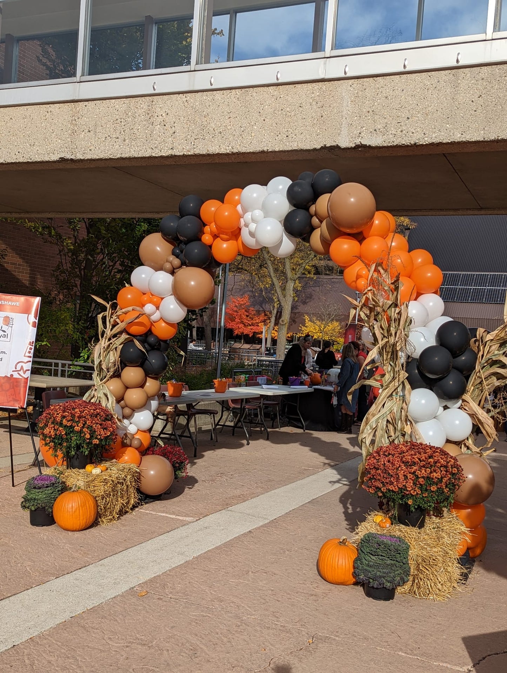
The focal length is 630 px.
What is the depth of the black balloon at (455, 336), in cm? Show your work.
Endpoints: (440, 325), (466, 348)
Actual size ≈ 28.5 cm
Size in pixels = √((466 − 440)² + (348 − 325)²) = 35 px
Depth = focal length × actual size ÷ size in pixels = 630 × 28.5 ÷ 35 = 513.0 cm
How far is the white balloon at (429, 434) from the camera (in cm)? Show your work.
Endpoints: (426, 421), (440, 447)
Actual size ≈ 24.1 cm
Size in pixels = √((440 − 426)² + (447 − 421)²) = 30 px
Depth = focal length × actual size ÷ size in pixels = 630 × 24.1 ÷ 30 = 506.1 cm
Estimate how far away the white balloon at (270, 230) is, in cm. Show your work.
Endpoints: (268, 217), (268, 247)
Actual size ≈ 28.0 cm
Size in pixels = 247 − 217 = 30 px
Depth = focal length × actual size ÷ size in pixels = 630 × 28.0 ÷ 30 = 588.0 cm
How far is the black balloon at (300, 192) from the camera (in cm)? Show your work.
Endpoints: (300, 180), (300, 208)
Actual size ≈ 25.8 cm
Size in pixels = 208 − 180 = 28 px
Depth = focal length × actual size ÷ size in pixels = 630 × 25.8 ÷ 28 = 580.5 cm
